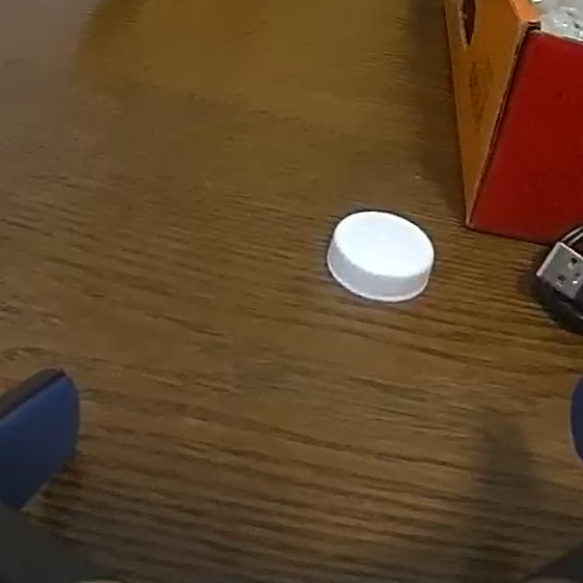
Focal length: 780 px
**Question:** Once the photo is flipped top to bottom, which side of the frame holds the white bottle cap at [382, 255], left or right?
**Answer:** right

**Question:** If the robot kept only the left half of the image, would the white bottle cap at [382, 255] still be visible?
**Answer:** no

